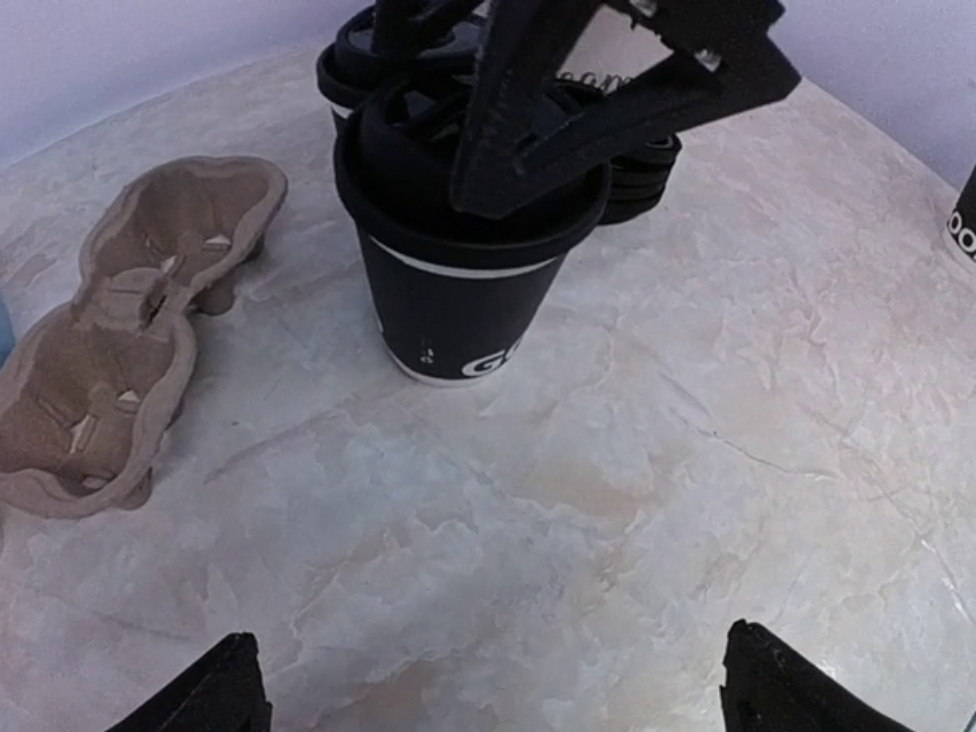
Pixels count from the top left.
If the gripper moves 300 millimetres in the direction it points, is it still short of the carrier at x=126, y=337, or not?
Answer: no
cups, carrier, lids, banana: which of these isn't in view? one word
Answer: Banana
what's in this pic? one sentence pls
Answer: Black paper cups with lids and a brown molded cup carrier sit on a marbled, pale surface, with dark gripper parts in front.
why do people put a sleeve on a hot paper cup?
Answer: It insulates the cup so it doesn't burn your hand.
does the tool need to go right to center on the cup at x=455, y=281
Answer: no
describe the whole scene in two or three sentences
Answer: A black lidded cup stands on a pale marbled surface with a dark gripper part reaching over it. A brown pulp two-cup carrier lies to the left, and more black cups and a stack of black lids are behind. Another black cup is cut off at the right edge, and pale walls rise at the back.
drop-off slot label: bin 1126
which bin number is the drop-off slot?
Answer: The drop-off slot is bin 1126.
